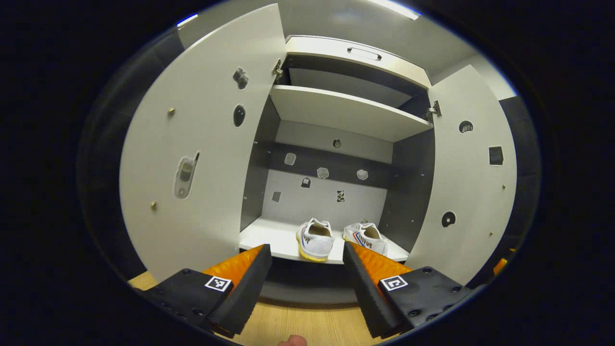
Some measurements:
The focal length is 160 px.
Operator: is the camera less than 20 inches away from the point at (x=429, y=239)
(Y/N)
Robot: Y
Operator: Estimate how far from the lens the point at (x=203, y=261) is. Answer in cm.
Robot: Roughly 15.7 centimeters
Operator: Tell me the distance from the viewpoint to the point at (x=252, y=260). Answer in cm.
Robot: Roughly 10.5 centimeters
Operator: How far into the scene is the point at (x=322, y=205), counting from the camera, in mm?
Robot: Roughly 574 millimeters
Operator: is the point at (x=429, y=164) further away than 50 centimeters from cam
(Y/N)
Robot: N
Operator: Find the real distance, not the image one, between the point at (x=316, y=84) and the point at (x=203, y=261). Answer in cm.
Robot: Roughly 66.6 centimeters
